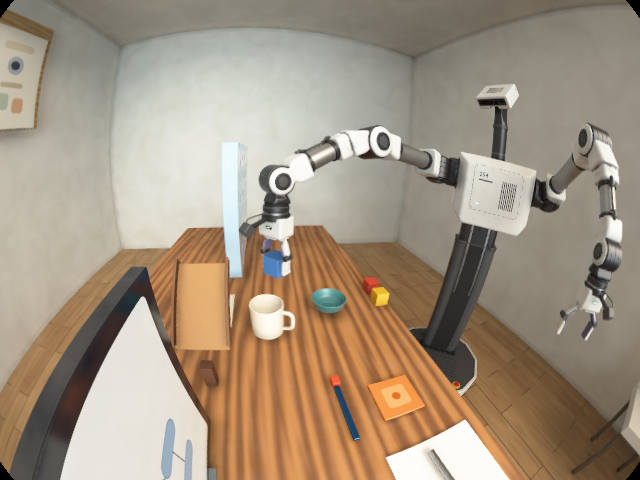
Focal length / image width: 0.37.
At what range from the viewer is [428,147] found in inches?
107.39

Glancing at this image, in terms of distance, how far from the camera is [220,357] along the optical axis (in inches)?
21.31

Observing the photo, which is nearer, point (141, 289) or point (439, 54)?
point (141, 289)

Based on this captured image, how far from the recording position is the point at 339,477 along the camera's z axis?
0.273m

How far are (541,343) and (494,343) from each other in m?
0.480

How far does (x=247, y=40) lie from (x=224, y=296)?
318.3cm

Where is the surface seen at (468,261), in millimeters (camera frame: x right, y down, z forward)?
(713, 103, 969)

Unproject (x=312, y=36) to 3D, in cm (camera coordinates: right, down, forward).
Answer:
(-9.9, -267.3, 226.6)

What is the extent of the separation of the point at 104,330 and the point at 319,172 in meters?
3.022

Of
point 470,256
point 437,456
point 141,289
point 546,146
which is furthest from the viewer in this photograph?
point 546,146

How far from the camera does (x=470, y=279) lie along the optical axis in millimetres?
981

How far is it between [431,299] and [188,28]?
4.299 metres

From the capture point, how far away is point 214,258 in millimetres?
1098

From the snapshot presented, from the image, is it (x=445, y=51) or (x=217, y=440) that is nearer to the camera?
(x=217, y=440)

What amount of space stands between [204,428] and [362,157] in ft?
2.549

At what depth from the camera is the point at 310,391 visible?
47.6cm

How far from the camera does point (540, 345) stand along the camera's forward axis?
3.997 feet

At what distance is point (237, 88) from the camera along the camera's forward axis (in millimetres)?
2342

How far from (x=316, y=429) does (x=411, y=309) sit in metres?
1.813

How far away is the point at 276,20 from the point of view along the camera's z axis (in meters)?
1.915

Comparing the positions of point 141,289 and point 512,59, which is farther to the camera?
point 512,59

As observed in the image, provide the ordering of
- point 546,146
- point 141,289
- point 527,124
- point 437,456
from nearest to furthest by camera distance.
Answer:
point 141,289, point 437,456, point 546,146, point 527,124

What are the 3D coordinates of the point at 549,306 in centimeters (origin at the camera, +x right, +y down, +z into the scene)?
(187.5, 54.3, 120.3)
